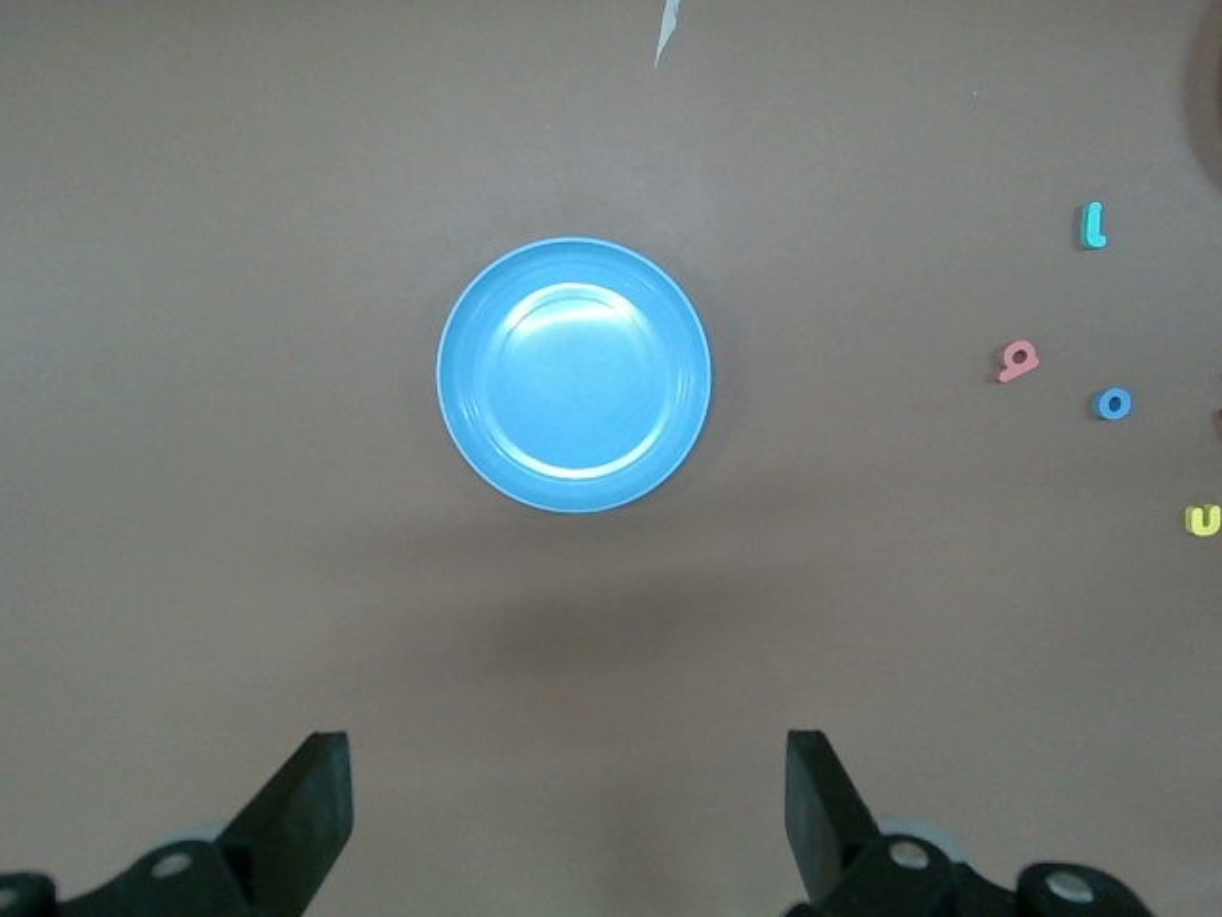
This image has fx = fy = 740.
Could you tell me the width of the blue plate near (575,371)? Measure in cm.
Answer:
19.7
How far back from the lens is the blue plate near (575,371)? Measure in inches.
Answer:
21.5
